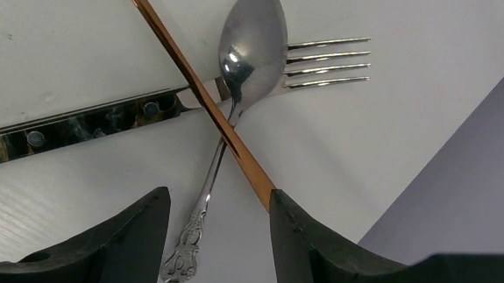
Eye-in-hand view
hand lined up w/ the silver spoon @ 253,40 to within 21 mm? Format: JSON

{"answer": false}

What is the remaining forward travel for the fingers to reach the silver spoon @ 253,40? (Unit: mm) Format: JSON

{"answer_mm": 63}

